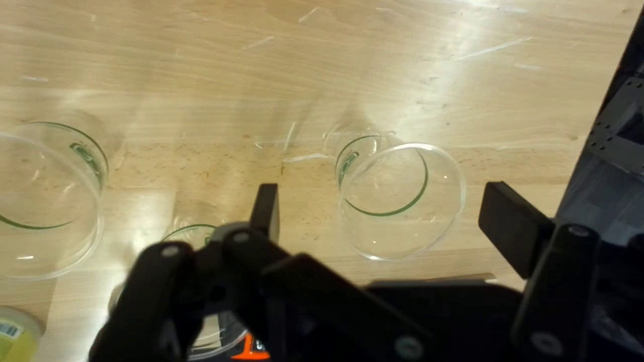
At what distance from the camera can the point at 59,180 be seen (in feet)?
1.020

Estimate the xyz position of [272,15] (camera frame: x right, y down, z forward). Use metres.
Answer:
(-0.039, -0.130, 0.289)

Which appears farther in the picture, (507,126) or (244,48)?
(507,126)

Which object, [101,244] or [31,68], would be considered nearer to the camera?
[31,68]

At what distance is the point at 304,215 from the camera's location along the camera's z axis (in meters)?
0.367

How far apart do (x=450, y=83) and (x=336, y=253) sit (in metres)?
0.203

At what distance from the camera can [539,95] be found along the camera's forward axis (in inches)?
14.14

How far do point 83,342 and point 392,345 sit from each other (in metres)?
0.429

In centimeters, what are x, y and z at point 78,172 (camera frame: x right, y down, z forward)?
(-20.6, -0.8, 31.1)

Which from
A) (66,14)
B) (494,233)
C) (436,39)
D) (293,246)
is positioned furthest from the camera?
(293,246)

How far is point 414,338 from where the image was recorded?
69 millimetres

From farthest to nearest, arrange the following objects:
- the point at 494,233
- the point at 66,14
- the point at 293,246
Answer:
the point at 293,246, the point at 66,14, the point at 494,233

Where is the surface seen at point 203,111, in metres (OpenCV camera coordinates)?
(-0.100, -0.059, 0.309)

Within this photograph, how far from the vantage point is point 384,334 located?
0.070 meters

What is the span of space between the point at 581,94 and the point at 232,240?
15.70 inches

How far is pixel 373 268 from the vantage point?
1.354 ft

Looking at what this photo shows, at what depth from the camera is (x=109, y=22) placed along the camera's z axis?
27.0cm

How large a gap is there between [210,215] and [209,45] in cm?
15.2

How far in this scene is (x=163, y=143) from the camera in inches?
12.36

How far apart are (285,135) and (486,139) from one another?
7.93 inches

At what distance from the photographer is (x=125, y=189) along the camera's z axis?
1.065ft

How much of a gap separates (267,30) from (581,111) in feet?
1.053

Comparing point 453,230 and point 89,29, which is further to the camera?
point 453,230
